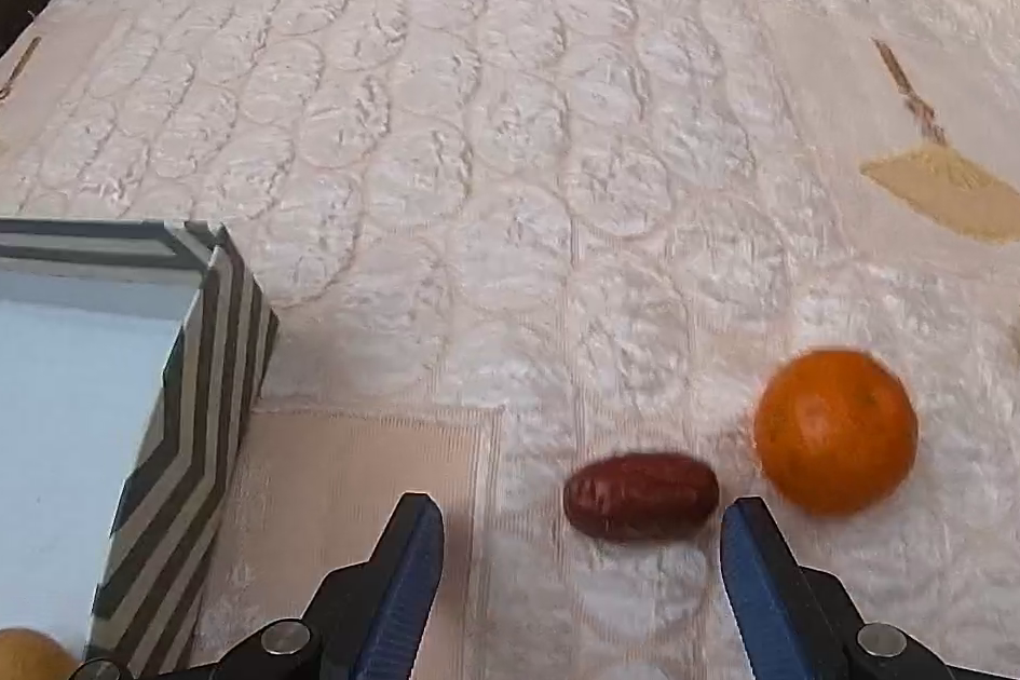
Longest side of the dark red date at column 626, row 495 — how long? Answer in a sentence. The true length of the dark red date at column 626, row 495, not its pixel size, is 28 millimeters.
Teleop here, how wide is the dark red date at column 626, row 495 so I can set the jaws? Answer in a sentence. The dark red date at column 626, row 495 is approximately 16 millimeters in width.
I need the actual distance from the dark red date at column 626, row 495 to the tray at column 14, row 407, not the on-screen one. Answer in a sentence. A straight line from the dark red date at column 626, row 495 to the tray at column 14, row 407 would be 158 millimeters long.
